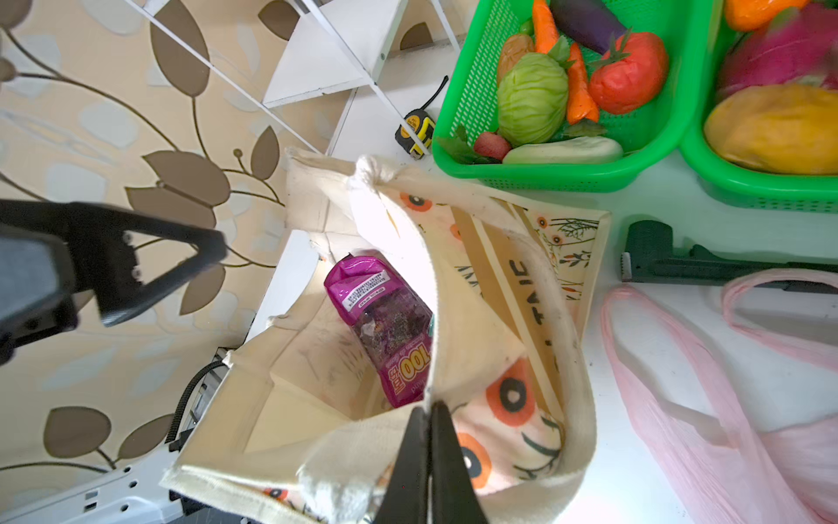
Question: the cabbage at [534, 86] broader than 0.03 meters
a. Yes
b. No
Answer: a.

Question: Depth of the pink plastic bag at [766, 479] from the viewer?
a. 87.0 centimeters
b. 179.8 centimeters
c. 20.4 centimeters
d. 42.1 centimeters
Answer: c.

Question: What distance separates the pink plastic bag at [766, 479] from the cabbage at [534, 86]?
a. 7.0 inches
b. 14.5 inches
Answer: b.

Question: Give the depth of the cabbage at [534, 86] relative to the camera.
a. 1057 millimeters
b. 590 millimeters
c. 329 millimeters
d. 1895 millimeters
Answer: c.

